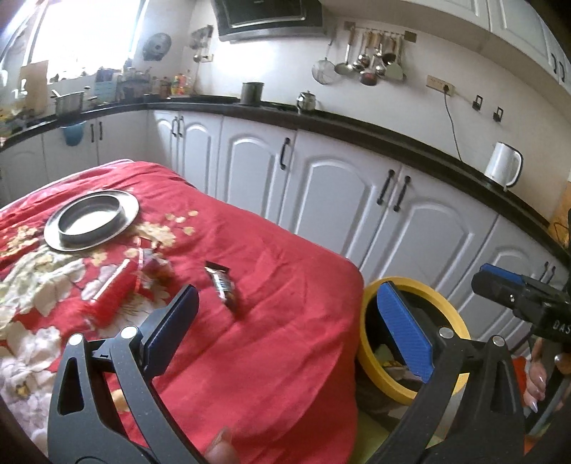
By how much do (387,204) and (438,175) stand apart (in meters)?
0.21

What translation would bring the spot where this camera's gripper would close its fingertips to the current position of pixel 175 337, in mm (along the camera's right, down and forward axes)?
(-49, 14, -51)

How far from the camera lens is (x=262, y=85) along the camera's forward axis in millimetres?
1131

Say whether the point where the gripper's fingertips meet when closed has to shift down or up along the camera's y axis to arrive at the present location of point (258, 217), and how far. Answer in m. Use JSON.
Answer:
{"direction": "up", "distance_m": 0.053}

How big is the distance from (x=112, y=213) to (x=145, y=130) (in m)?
1.38

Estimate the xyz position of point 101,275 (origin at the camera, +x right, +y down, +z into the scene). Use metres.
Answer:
(-0.229, 0.060, 0.196)

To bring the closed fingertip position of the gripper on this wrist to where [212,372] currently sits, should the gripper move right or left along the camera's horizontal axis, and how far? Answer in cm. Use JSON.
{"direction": "left", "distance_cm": 6.5}

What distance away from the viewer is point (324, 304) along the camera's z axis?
0.829 ft

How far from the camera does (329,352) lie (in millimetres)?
199

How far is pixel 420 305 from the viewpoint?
1.289ft

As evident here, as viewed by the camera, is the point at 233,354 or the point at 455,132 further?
the point at 455,132

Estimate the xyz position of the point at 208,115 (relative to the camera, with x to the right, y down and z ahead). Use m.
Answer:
(-0.382, -0.559, 0.949)

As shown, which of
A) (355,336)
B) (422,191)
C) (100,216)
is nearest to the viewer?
(355,336)

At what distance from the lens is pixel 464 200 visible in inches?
20.76

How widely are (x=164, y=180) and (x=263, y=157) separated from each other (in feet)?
1.68

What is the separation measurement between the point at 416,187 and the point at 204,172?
1.01 m

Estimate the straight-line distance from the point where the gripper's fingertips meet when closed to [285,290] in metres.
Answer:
0.14

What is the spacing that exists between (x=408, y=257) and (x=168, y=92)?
2.18 meters

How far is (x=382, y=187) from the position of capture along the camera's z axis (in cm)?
67.6

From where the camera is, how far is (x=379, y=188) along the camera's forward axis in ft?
2.24

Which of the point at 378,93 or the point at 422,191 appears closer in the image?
the point at 422,191

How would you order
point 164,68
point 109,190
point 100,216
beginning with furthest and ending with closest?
point 164,68, point 109,190, point 100,216

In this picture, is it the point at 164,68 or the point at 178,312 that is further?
the point at 164,68

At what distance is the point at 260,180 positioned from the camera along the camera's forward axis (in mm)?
933

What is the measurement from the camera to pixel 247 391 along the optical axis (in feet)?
0.48

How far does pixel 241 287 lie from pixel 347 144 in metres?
0.61

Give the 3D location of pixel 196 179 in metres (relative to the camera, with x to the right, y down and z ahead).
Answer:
(-0.515, -0.273, 1.174)
